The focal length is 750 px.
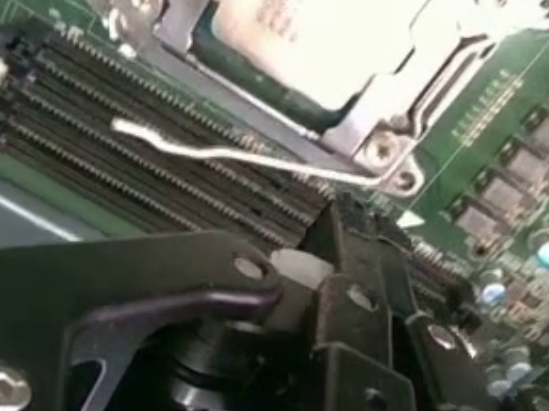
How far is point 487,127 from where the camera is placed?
197 millimetres

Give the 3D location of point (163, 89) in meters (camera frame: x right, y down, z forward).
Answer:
(-0.028, -0.029, 0.198)

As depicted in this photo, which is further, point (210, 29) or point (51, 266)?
point (210, 29)

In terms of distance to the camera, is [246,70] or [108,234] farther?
[108,234]

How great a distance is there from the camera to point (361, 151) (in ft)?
0.645

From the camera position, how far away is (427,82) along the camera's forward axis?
7.37 inches

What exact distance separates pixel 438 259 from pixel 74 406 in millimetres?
146

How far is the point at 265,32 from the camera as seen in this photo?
0.182 metres

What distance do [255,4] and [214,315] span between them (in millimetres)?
98

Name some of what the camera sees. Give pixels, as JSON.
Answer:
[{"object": "slim wire locking lever", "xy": [221, 149]}]

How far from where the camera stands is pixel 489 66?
19.0cm

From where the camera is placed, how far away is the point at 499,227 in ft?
0.688

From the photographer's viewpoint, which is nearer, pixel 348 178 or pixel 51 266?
pixel 51 266

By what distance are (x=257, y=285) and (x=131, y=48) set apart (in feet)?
0.334

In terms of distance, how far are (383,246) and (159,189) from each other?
83mm

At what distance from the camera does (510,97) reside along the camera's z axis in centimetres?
19.3

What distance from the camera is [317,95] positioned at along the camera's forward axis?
0.188 metres

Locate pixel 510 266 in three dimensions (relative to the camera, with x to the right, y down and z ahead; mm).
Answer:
(69, 18, 217)
